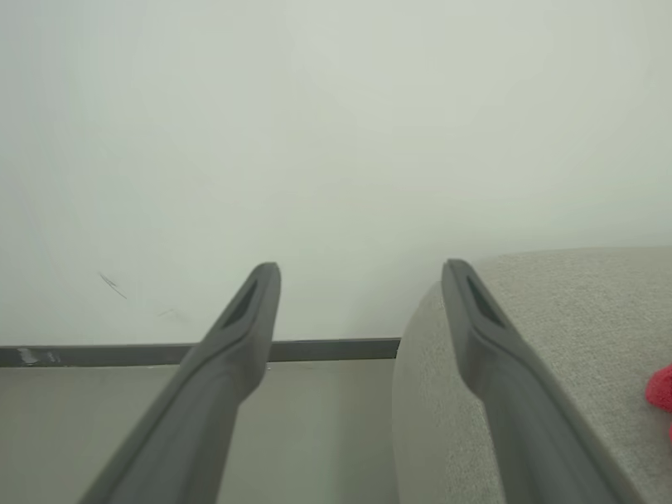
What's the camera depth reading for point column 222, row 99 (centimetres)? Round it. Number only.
58
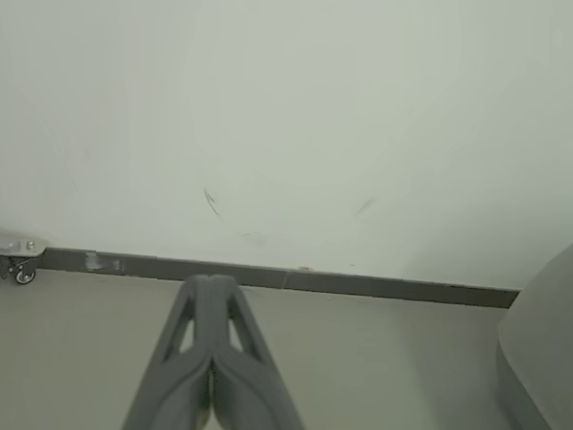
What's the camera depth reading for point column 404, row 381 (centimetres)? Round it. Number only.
82
